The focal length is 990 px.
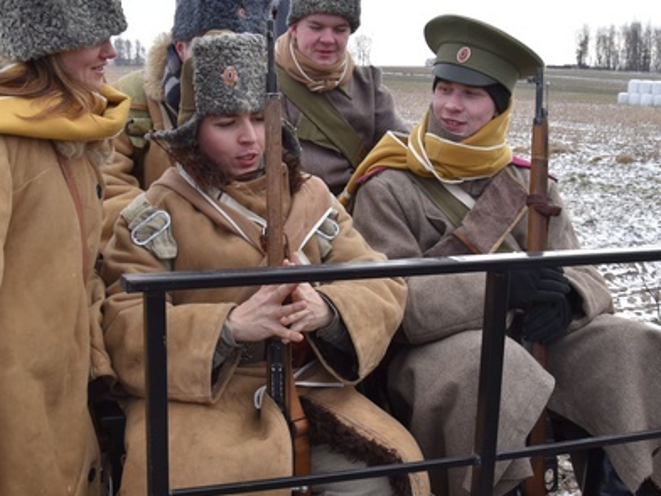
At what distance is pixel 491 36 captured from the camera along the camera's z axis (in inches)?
123

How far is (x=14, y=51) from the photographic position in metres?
2.17

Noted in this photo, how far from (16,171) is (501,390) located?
1.29m

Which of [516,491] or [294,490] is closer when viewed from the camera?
[294,490]

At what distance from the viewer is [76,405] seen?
7.51ft

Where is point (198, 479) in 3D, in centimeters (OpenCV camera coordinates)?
(-31, 54, 227)

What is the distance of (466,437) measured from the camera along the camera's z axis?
8.68ft

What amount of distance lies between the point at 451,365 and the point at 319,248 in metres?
0.48

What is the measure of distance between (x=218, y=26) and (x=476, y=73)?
2.76 ft

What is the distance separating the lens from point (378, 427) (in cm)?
249

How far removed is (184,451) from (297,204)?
0.76 metres

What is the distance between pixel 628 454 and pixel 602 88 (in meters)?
52.5

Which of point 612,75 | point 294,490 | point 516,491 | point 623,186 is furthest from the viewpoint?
point 612,75

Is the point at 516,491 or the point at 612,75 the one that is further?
the point at 612,75

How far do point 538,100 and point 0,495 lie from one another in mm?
1762

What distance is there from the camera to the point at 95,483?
2389mm

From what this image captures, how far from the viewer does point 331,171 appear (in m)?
3.77

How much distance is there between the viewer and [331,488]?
2.50m

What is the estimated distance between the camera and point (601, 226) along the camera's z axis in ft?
40.9

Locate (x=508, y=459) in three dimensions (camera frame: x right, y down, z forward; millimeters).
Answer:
(409, 491, 2322)

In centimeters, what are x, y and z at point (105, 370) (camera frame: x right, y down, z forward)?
(-55, 30, 237)

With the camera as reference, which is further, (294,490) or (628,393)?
(628,393)

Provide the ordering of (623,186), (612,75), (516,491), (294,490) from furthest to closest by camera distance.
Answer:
(612,75), (623,186), (516,491), (294,490)
